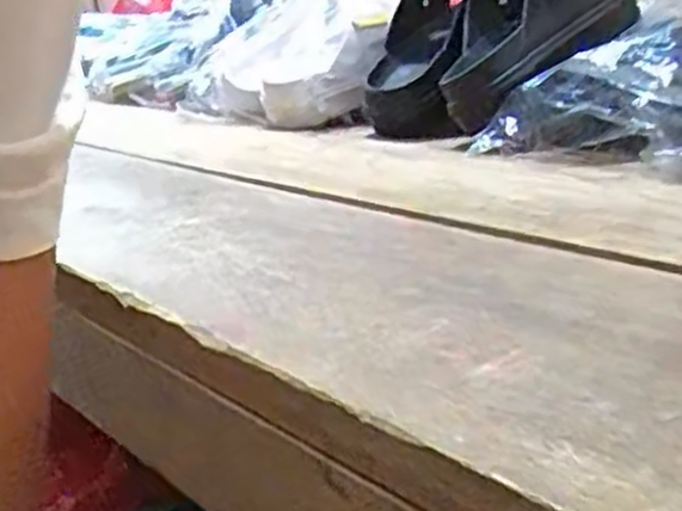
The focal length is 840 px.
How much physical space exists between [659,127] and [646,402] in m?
0.338

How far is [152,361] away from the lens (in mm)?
334

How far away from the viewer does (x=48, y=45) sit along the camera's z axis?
0.832ft

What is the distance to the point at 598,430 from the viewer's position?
228 mm

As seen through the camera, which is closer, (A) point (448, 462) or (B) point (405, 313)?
(A) point (448, 462)

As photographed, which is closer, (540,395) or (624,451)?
(624,451)

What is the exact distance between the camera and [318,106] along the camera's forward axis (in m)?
0.789

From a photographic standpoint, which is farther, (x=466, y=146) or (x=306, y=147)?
(x=306, y=147)

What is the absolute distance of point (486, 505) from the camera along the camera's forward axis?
209 mm

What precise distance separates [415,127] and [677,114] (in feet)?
0.811

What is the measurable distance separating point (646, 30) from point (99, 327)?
50.5 cm

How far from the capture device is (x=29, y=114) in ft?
0.829

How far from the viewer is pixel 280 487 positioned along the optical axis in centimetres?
27.8

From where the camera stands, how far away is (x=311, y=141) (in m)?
0.778

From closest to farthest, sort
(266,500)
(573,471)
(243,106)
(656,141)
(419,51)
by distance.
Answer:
(573,471)
(266,500)
(656,141)
(419,51)
(243,106)

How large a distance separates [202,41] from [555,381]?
2.763 ft

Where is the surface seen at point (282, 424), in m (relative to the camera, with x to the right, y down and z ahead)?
(-0.019, 0.055, 0.273)

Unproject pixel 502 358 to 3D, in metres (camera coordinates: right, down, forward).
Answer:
(0.052, 0.033, 0.273)

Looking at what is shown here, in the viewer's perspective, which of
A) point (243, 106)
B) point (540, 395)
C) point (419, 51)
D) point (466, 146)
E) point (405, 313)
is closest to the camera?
point (540, 395)

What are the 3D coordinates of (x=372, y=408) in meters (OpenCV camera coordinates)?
(0.009, 0.045, 0.247)

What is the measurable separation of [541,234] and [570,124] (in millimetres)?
184

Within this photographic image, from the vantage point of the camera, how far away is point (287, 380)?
269 mm
